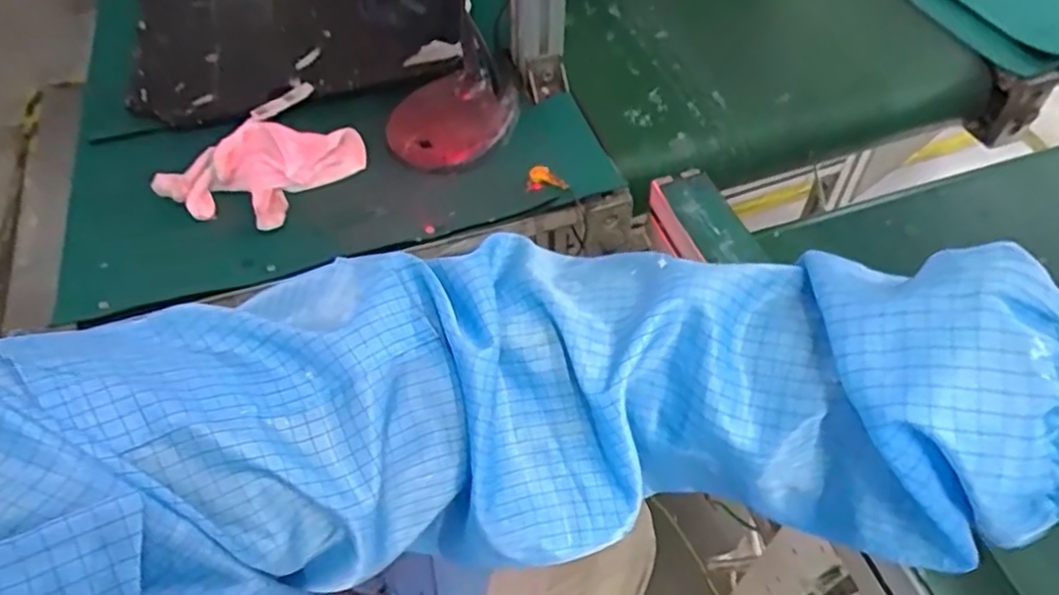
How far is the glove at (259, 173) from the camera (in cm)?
60.0
